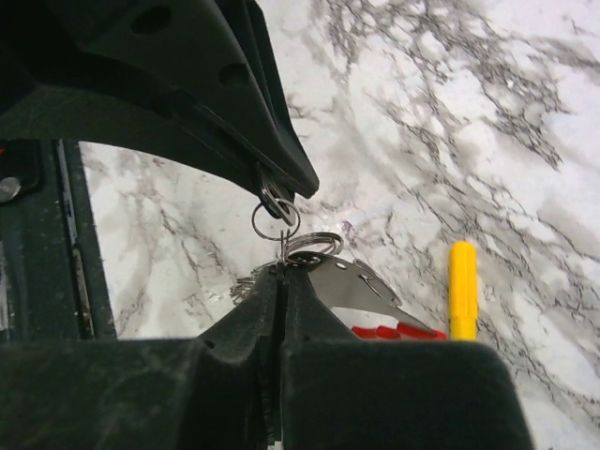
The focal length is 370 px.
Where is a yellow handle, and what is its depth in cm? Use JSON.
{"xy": [463, 260], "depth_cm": 25.9}
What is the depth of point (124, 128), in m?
0.096
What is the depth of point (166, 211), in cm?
33.9
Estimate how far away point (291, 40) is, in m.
0.395
